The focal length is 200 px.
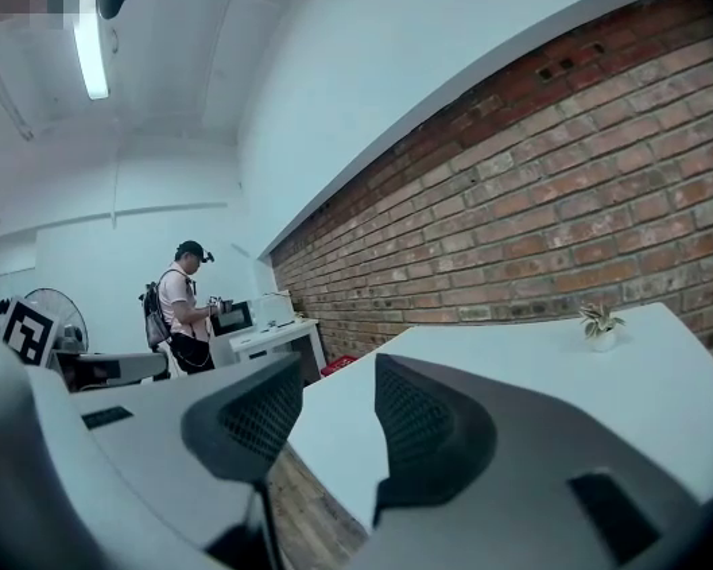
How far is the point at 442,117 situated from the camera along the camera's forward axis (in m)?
0.503

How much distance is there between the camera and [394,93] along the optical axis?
0.458m

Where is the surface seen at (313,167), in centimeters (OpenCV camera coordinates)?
(-20.3, -56.2, 86.0)

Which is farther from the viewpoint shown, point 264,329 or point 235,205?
point 235,205

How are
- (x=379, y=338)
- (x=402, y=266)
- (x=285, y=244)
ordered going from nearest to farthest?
(x=402, y=266)
(x=379, y=338)
(x=285, y=244)

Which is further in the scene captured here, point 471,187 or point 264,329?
point 264,329

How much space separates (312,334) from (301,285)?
0.404m

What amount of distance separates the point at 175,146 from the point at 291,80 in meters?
1.889

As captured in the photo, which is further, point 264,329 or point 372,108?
point 264,329

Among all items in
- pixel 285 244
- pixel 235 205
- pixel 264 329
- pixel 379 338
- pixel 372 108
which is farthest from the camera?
pixel 235 205

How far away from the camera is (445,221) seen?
24.32 inches

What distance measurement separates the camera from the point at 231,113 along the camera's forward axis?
158.1 centimetres

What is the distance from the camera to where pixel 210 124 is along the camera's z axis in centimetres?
160.3

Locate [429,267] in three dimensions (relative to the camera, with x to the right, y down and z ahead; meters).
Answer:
(0.260, -0.059, 0.706)

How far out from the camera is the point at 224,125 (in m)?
1.715

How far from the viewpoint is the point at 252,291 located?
6.441 ft

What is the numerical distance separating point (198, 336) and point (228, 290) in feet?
2.612

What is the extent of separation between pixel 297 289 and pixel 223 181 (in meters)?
1.618

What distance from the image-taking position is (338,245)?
1.079 m

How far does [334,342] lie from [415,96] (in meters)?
1.327

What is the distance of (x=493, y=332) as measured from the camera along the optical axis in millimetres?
535

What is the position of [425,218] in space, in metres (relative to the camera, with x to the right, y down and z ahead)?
(0.244, -0.226, 0.670)

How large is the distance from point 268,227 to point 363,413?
149.0 cm
